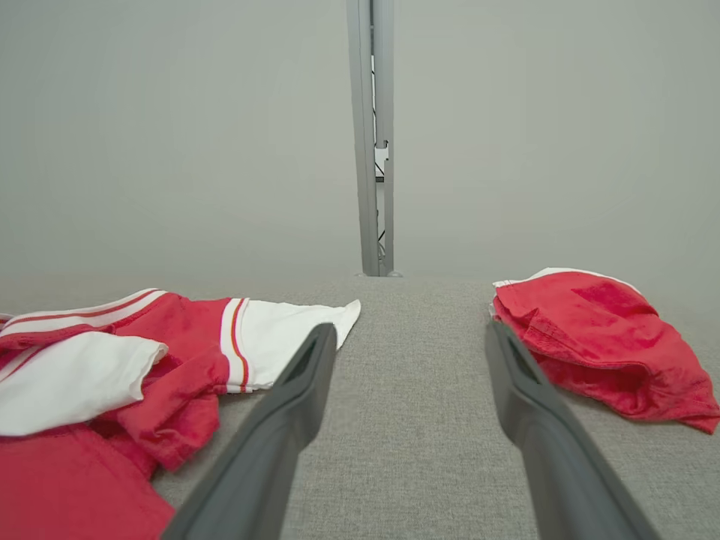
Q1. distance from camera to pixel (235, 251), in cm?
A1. 81.5 centimetres

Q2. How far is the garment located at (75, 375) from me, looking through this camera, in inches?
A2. 9.6 inches

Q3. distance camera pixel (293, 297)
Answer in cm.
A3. 42.6 centimetres

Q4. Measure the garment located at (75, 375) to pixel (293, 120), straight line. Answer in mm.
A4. 572 millimetres

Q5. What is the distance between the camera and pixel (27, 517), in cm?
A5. 17.4 centimetres

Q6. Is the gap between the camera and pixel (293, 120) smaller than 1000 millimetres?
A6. yep

